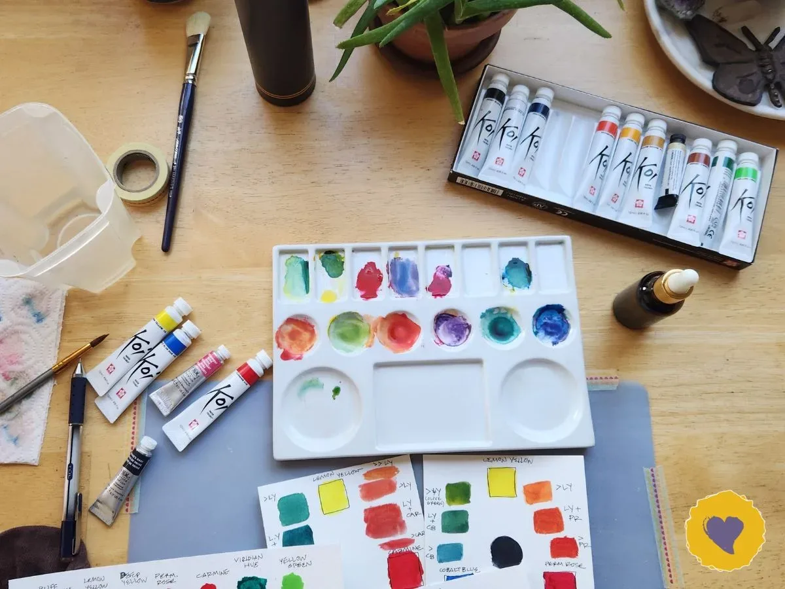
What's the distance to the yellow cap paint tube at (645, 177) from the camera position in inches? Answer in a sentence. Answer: I'd say 27.0 inches.
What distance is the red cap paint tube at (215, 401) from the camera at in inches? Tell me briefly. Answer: Roughly 25.9 inches.
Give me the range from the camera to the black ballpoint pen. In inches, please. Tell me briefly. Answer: About 25.4 inches.
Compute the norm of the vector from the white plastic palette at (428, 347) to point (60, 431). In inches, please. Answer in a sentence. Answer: It comes to 10.9 inches.
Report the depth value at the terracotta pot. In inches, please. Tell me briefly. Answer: 25.3 inches or so.
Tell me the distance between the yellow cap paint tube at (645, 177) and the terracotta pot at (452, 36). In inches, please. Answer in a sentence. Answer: My estimate is 7.2 inches.
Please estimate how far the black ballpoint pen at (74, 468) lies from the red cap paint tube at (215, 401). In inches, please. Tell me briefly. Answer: Around 4.3 inches, point to point.
